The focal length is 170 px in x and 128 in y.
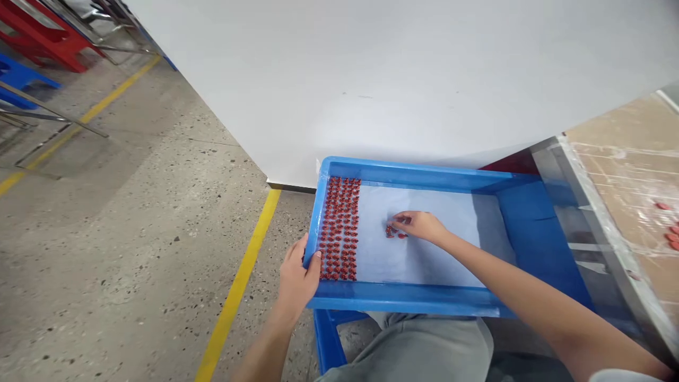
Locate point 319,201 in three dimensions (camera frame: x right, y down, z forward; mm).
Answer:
(-36, 21, 384)

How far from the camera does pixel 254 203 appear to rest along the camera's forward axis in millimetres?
1014

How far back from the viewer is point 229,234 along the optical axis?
0.958 metres

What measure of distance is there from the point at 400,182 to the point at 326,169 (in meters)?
0.264

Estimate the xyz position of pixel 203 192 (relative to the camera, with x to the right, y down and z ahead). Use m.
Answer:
(-0.827, -0.019, 1.045)

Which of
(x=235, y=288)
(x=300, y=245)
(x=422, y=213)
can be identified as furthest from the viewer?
(x=235, y=288)

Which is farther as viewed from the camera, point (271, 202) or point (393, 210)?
point (271, 202)

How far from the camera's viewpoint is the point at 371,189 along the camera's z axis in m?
0.518

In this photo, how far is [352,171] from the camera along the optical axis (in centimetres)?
49.2

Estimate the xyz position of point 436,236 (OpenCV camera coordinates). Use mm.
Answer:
(220, 118, 358)

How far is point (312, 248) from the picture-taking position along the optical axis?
338mm

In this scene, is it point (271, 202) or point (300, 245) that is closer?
point (300, 245)

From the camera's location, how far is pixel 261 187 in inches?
41.30

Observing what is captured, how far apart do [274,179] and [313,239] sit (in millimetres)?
691

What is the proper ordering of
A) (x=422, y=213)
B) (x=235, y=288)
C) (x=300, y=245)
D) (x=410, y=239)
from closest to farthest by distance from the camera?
(x=300, y=245)
(x=422, y=213)
(x=410, y=239)
(x=235, y=288)

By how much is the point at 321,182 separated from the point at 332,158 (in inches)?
3.73

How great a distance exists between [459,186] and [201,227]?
4.325 ft

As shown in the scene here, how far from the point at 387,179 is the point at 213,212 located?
3.441ft

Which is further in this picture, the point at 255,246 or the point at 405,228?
the point at 255,246

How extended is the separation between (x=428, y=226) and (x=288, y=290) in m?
0.324

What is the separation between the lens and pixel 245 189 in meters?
1.049

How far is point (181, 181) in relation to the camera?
1.089 m

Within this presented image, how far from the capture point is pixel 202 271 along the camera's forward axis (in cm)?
91.4
